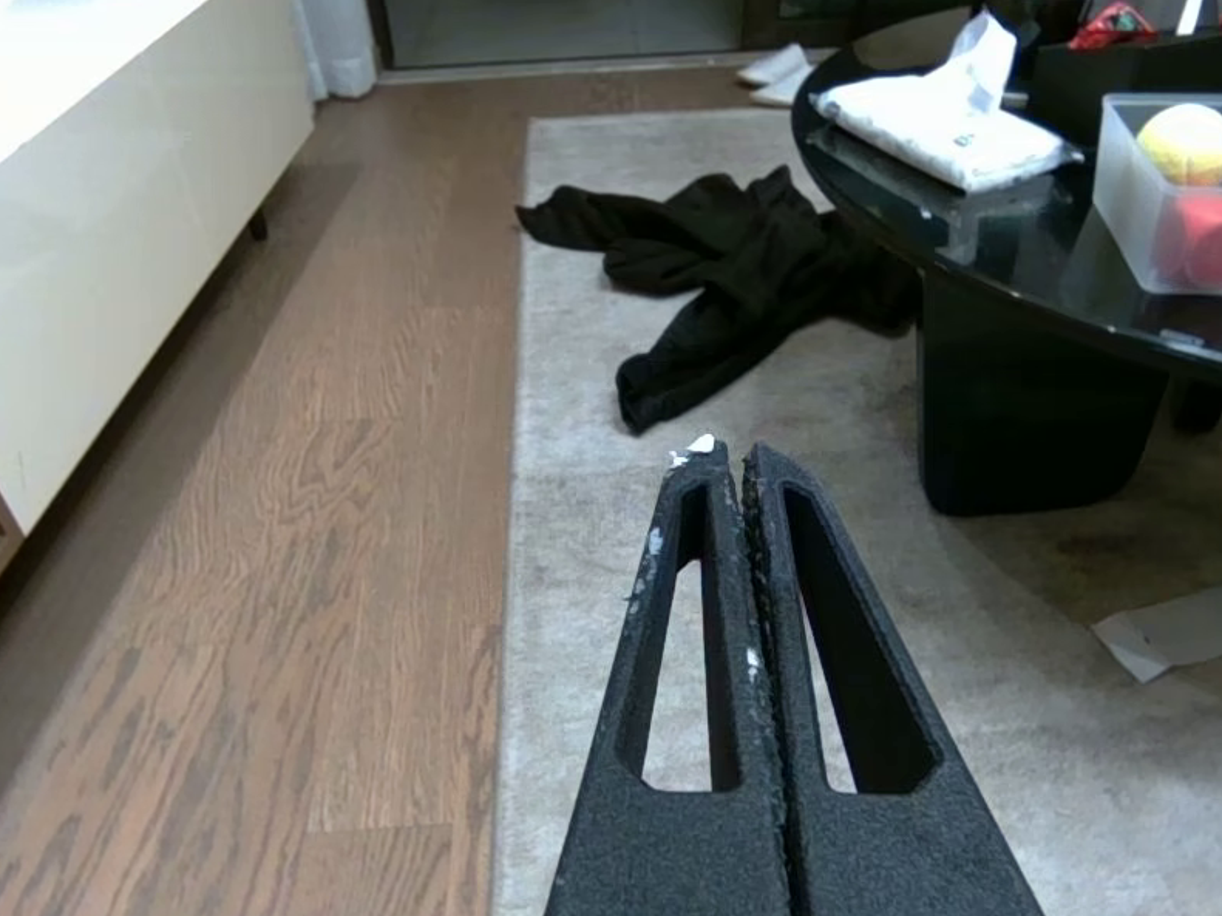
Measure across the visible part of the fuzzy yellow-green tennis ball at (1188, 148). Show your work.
Actual span ≈ 5.3 cm
Edge pixels: (1164, 173), (1221, 115)
Apparent span = √((1221 - 1164)² + (173 - 115)²) = 81 px
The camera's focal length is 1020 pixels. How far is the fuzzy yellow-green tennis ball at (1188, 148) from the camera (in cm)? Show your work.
Distance from the camera = focal length × actual span / apparent span = 1020 × 5.3 / 81 = 66.7 cm
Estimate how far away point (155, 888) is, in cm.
83.0
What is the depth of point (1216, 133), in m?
0.65
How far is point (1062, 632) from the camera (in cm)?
99.1
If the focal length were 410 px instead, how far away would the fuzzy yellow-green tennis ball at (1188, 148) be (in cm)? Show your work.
Distance from the camera = focal length × actual span / apparent span = 410 × 5.3 / 81 = 26.8 cm
